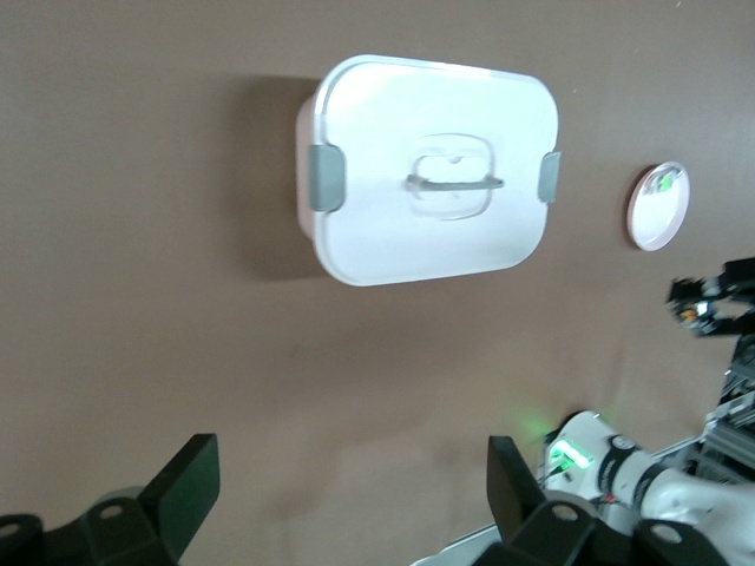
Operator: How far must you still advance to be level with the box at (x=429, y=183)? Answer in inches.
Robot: 14.0 inches
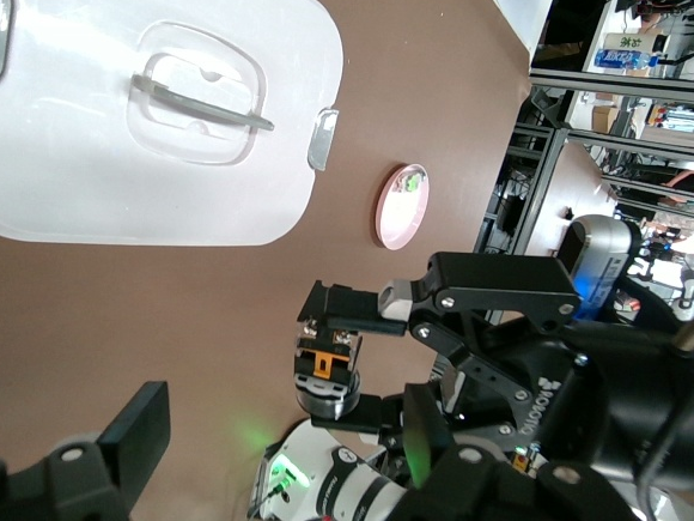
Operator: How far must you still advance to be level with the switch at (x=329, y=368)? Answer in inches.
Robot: 1.9 inches
